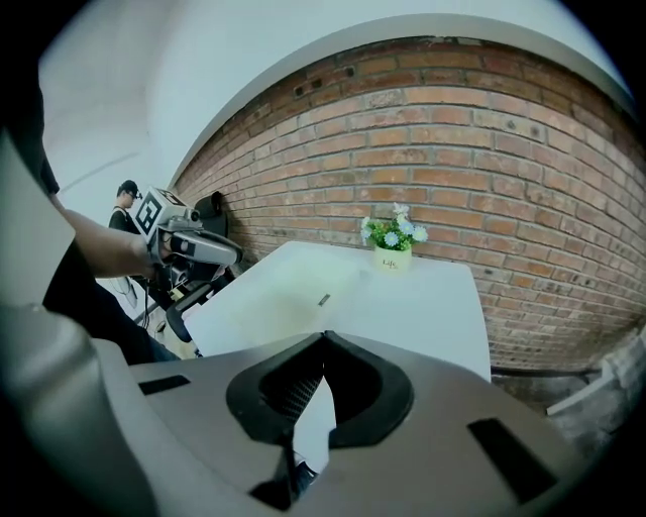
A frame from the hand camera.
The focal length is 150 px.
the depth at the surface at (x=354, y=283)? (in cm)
about 45.3 centimeters
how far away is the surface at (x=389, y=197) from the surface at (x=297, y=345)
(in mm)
about 511 millimeters
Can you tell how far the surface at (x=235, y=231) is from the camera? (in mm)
about 1112 millimeters
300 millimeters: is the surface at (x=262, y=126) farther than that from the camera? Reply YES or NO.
YES
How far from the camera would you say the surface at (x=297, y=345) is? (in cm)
about 8.7 centimeters
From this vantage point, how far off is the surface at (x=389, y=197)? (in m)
about 0.461 meters
